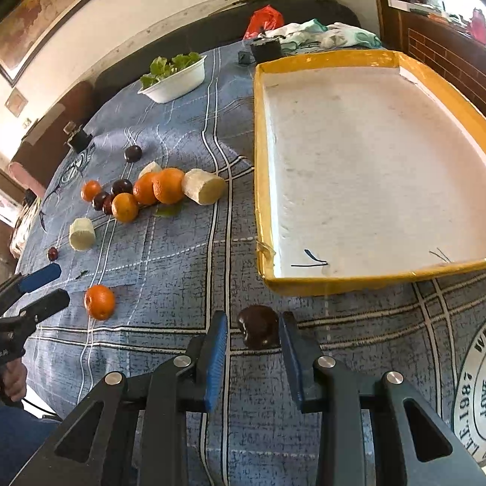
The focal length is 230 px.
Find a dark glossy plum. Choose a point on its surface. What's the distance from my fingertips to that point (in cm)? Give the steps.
Where the fingertips would meet: at (252, 321), depth ≈ 12.9 cm
Dark glossy plum: at (258, 326), depth ≈ 13.8 cm
Forward = object depth − fingertip depth = 13.8 − 12.9 = 0.9 cm
Right of the fingertips ≈ 0.4 cm
Down from the fingertips ≈ 0.6 cm
Total distance = √(forward² + right² + down²) = √(0.9² + 0.4² + 0.6²) = 1.2 cm
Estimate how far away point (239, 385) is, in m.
0.136
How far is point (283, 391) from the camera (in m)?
0.126
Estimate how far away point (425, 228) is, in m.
0.132
